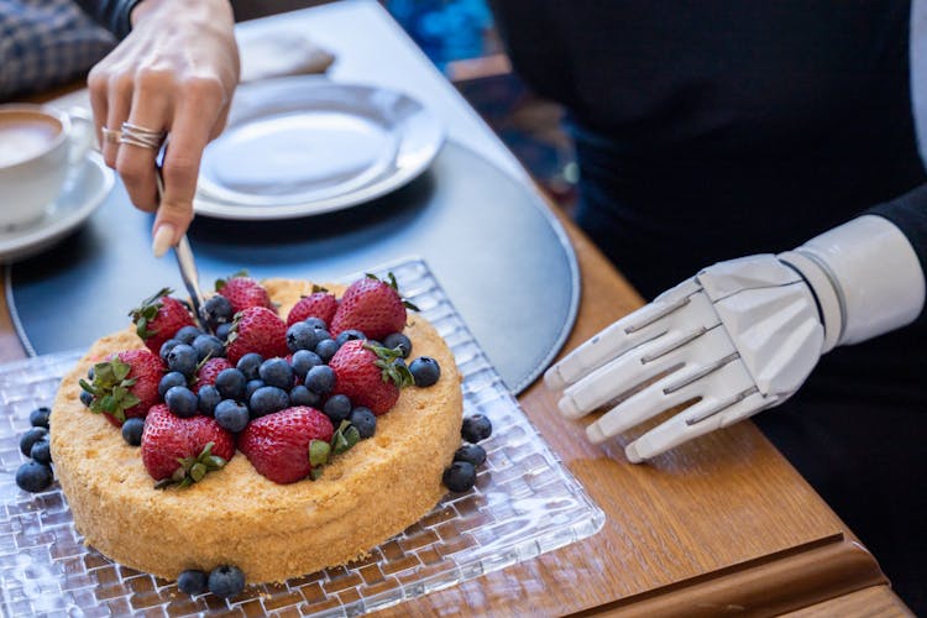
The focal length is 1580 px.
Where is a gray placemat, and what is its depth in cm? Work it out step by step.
Position in the image: (407, 221)
Opposite edges: (11, 271), (575, 256)
Size in pixels = √((575 − 11)² + (271 − 256)²) = 564 px
Real size ≈ 39.7 cm
Depth = focal length × real size / size in pixels = 1580 × 39.7 / 564 = 111.2 cm
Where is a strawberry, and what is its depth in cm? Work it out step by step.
Position in the image: (284, 443)
Opposite edges: (249, 460), (328, 419)
Size in pixels = √((328 − 249)² + (460 − 419)²) = 89 px
Real size ≈ 4.7 cm
Depth = focal length × real size / size in pixels = 1580 × 4.7 / 89 = 83.4 cm
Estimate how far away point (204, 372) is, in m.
0.875
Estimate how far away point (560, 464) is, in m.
0.899
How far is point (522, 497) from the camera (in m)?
0.886
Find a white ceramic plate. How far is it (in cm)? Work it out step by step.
Position in the image: (313, 150)
Opposite edges: (202, 172), (439, 122)
Size in pixels = √((439 − 202)² + (172 − 122)²) = 242 px
Real size ≈ 18.7 cm
Depth = focal length × real size / size in pixels = 1580 × 18.7 / 242 = 122.1 cm
